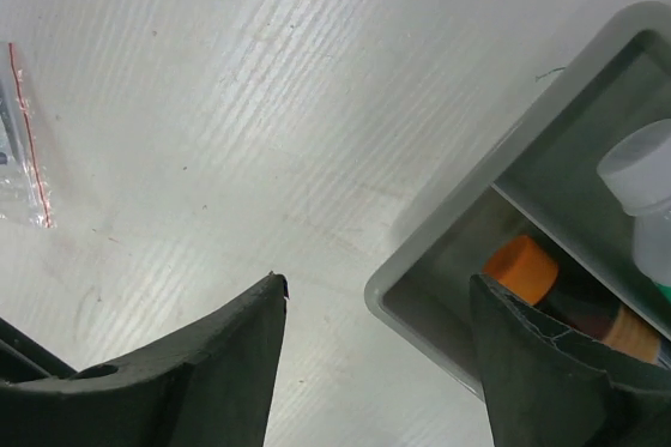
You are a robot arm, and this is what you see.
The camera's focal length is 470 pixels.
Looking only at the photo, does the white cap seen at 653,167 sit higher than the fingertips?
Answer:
Yes.
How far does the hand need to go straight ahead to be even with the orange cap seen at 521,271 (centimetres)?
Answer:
1.4 cm.
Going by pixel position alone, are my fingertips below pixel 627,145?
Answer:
Yes.
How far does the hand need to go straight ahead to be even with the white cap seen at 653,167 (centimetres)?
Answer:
2.6 cm.
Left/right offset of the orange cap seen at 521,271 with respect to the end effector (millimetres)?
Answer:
Right 52 mm.
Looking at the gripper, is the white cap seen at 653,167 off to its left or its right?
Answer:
Right.
